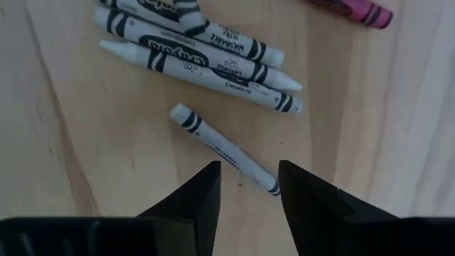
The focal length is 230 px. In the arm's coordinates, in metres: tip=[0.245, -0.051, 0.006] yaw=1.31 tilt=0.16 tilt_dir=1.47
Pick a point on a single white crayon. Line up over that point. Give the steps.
Single white crayon: at (222, 148)
Where the gripper would land: (246, 156)
Error right in the image ≈ -0.012 m
Error up in the image ≈ 0.006 m
Image right, in the arm's axes = (cos(yaw), sin(yaw)) = (cos(1.31), sin(1.31)) = (0.258, 0.966)
Image up, in the arm's axes = (-sin(yaw), cos(yaw)) = (-0.966, 0.258)
Move = error right · image right + error up · image up = -0.012 · (0.258, 0.966) + 0.006 · (-0.966, 0.258) = (-0.009, -0.010) m
New position = tip + move = (0.245, -0.051) + (-0.009, -0.010) = (0.236, -0.061) m
Distance to move = √((-0.009)² + (-0.010)²) = 0.013 m
Lined up already (within 0.02 m)? 0.013 < 0.02, so yes
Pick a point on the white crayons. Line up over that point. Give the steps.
White crayons: at (202, 60)
Where the gripper would land: (246, 156)
Error right in the image ≈ -0.020 m
Error up in the image ≈ 0.048 m
Image right, in the arm's axes = (cos(yaw), sin(yaw)) = (cos(1.31), sin(1.31)) = (0.258, 0.966)
Image up, in the arm's axes = (-sin(yaw), cos(yaw)) = (-0.966, 0.258)
Move = error right · image right + error up · image up = -0.020 · (0.258, 0.966) + 0.048 · (-0.966, 0.258) = (-0.052, -0.007) m
New position = tip + move = (0.245, -0.051) + (-0.052, -0.007) = (0.193, -0.058) m
Distance to move = √((-0.052)² + (-0.007)²) = 0.052 m
Lined up already (within 0.02 m)? 0.052 ≥ 0.02, so no
